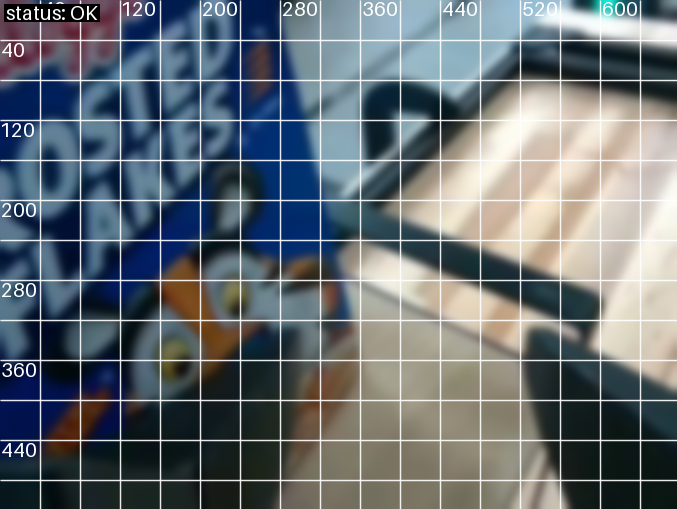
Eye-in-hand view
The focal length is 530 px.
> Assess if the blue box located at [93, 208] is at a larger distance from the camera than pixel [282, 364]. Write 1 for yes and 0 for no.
0
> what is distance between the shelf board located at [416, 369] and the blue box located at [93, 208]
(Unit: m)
0.101
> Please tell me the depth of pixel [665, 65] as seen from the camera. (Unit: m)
0.514
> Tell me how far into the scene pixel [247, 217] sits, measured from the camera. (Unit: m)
0.090
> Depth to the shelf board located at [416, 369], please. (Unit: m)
0.145
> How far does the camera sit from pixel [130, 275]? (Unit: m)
0.074
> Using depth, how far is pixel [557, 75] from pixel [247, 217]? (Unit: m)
0.547
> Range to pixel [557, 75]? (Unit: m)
0.543
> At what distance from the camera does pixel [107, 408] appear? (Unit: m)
0.077
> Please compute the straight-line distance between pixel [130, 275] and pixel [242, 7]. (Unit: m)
0.041
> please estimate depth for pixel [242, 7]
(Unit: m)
0.077
